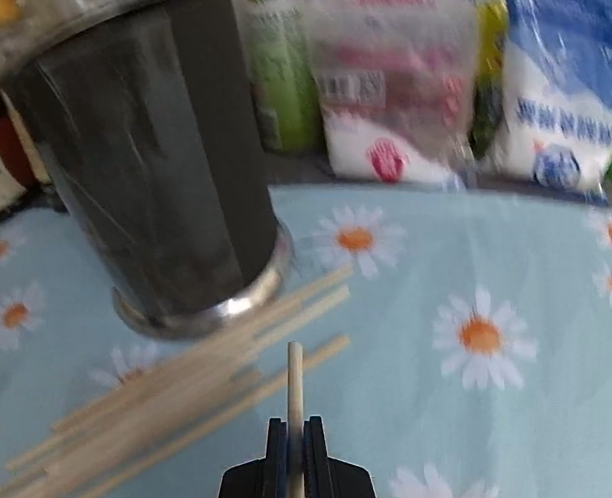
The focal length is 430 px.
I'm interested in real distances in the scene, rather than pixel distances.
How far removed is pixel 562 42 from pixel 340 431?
0.971ft

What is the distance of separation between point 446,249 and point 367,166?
0.275ft

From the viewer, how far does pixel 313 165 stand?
335 millimetres

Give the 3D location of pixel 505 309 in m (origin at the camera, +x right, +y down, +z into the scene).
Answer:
(0.114, 0.030, 0.223)

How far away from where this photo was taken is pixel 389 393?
194 mm

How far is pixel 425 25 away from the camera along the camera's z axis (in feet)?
0.773

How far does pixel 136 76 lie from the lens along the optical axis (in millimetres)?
135

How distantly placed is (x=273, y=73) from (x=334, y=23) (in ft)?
0.211

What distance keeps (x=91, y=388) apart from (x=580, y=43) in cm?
39.4

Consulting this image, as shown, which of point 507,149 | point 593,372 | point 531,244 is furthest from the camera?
point 507,149

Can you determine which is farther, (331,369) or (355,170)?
(355,170)

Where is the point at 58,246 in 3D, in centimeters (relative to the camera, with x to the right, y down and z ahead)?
(-19.7, -0.9, 30.3)

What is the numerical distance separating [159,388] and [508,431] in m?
0.178

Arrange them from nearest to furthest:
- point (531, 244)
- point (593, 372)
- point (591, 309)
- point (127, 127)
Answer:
point (127, 127) → point (593, 372) → point (591, 309) → point (531, 244)

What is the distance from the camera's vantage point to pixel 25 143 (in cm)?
28.6

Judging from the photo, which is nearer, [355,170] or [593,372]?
[593,372]

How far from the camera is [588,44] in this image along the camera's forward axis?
0.234m

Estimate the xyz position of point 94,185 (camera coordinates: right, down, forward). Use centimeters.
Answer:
(-8.5, -2.9, 15.9)

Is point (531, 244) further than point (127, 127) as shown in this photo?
Yes

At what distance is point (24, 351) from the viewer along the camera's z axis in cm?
23.1

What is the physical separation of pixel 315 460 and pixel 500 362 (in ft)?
0.473

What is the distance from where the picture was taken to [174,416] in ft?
0.635

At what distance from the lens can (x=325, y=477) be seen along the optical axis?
86mm
